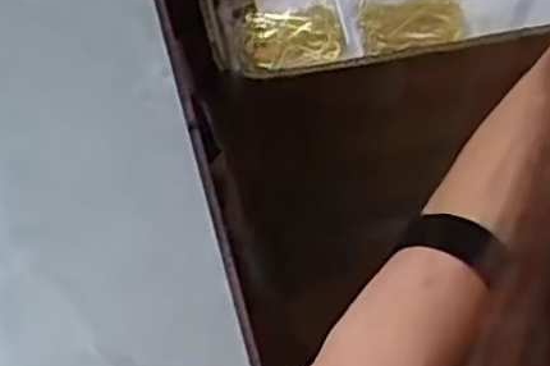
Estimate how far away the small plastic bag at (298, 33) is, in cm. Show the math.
Endpoints: (239, 41), (343, 33)
Actual size: about 7.2 cm
Size in the image = sqrt((343 - 239)^2 + (41 - 33)^2) = 104 px
Focal length: about 840 px
Depth = focal length * actual size / size in the image = 840 * 7.2 / 104 = 58.2 cm
